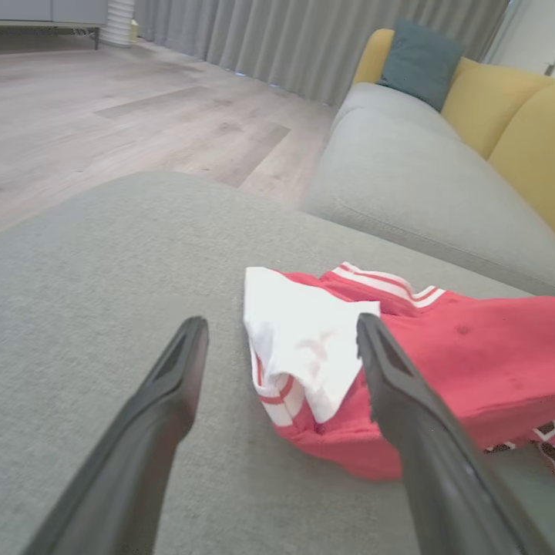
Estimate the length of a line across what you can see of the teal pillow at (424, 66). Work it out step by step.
Actual size ≈ 43.2 cm
Endpoints: (388, 53), (451, 76)
Apparent size = √((451 - 388)² + (76 - 53)²) = 67 px
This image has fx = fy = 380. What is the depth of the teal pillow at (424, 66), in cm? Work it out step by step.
Distance = focal length · actual size / apparent size = 380 · 43.2 / 67 = 245.0 cm
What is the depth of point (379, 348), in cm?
9.0
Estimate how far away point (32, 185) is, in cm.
101.9
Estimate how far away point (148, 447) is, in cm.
6.8
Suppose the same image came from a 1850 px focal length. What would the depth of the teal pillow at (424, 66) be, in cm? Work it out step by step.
Distance = focal length · actual size / apparent size = 1850 · 43.2 / 67 = 1192.8 cm
